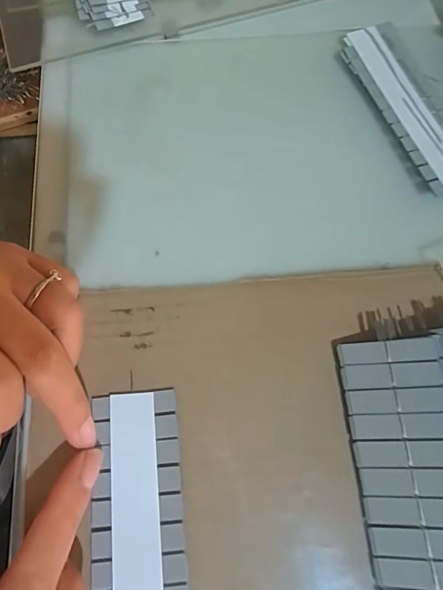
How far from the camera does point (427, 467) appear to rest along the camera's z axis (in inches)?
7.79

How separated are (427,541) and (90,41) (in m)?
0.313

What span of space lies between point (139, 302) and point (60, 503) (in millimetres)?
91

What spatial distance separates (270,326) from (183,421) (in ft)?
0.206

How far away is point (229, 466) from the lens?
0.659ft

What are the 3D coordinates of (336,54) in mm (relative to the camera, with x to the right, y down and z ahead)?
(78, -164, 263)

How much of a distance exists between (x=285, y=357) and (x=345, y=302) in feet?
0.139

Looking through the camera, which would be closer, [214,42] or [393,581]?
[393,581]

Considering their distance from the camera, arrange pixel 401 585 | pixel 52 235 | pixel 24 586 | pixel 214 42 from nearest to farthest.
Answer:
pixel 24 586
pixel 401 585
pixel 52 235
pixel 214 42

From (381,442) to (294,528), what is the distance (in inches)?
2.10

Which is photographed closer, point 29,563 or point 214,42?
point 29,563

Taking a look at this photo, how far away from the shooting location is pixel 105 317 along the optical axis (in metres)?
0.206

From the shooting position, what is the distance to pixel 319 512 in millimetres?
200

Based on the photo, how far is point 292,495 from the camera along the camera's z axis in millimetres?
200

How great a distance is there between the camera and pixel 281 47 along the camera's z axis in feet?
0.872

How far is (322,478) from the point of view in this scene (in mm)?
203

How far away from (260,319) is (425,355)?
0.246 feet

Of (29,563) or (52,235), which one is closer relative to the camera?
(29,563)

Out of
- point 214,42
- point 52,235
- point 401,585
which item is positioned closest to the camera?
point 401,585

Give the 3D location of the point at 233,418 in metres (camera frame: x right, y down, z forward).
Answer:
(0.004, 0.056, 0.206)

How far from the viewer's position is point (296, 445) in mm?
205

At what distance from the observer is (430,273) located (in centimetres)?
23.0

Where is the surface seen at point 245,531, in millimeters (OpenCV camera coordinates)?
(8, 99, 195)
